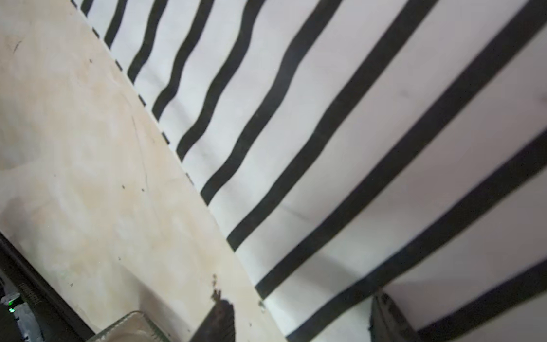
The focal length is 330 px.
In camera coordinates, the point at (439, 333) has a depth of 9.0 centimeters.
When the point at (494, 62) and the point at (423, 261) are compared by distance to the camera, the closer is the point at (494, 62).
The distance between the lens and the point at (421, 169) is 7.9 centimeters.
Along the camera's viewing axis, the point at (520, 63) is 5.9 centimeters out.
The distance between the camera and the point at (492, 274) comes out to 7.7 centimeters.
